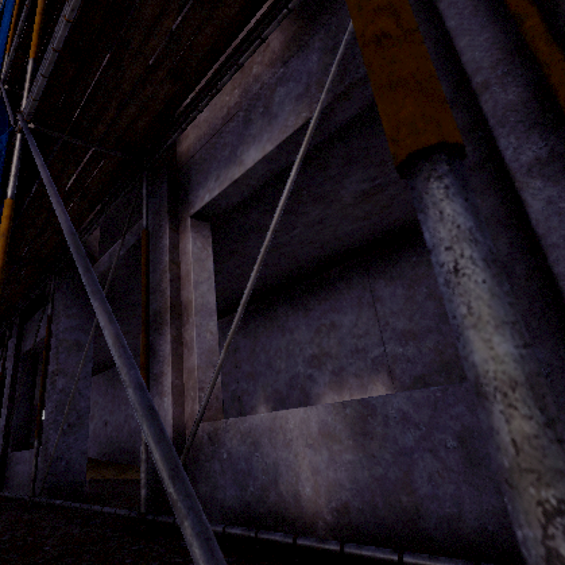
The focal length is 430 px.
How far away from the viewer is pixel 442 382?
22.3ft

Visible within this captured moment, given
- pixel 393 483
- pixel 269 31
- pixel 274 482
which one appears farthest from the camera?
pixel 269 31

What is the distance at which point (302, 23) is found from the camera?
3.78 metres

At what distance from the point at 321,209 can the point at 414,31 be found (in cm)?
553

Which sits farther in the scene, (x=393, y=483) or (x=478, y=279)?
(x=393, y=483)

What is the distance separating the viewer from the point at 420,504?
2546 millimetres

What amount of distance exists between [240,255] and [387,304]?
258 cm

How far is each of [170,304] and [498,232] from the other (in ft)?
10.7

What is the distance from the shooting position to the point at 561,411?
7.00 feet

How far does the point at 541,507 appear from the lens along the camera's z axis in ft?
1.55

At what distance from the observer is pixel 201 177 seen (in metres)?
4.77

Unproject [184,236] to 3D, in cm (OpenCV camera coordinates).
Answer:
(-116, -54, 488)

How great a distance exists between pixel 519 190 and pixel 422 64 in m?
1.79

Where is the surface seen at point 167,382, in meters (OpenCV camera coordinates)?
(-1.18, 1.00, 4.39)

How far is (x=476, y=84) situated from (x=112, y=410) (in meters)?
15.7

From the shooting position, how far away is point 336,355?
8239 mm

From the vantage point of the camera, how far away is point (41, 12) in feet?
15.7

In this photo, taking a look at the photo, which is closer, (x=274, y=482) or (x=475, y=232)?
(x=475, y=232)

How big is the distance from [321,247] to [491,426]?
6.99m

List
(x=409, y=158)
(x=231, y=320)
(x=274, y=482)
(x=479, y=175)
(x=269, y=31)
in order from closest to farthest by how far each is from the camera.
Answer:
(x=409, y=158)
(x=479, y=175)
(x=274, y=482)
(x=269, y=31)
(x=231, y=320)

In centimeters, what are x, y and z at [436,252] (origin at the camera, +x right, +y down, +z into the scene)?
(19, -4, 58)

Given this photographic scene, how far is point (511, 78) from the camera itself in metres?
2.26

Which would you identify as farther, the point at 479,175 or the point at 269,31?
the point at 269,31
